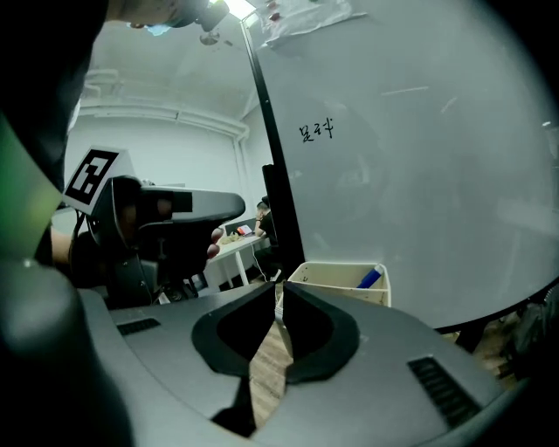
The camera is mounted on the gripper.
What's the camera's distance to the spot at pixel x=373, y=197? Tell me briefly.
Close to 5.5 inches.

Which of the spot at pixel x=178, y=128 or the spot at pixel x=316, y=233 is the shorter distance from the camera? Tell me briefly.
The spot at pixel x=316, y=233 is closest.

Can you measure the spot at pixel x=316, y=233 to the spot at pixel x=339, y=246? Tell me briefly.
About 1.5 inches.

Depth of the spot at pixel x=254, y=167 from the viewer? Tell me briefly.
Roughly 99.7 inches.

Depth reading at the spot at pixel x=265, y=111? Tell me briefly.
The spot at pixel x=265, y=111 sits about 7.4 inches away.

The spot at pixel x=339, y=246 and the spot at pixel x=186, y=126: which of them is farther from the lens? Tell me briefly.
The spot at pixel x=186, y=126, it's more distant.

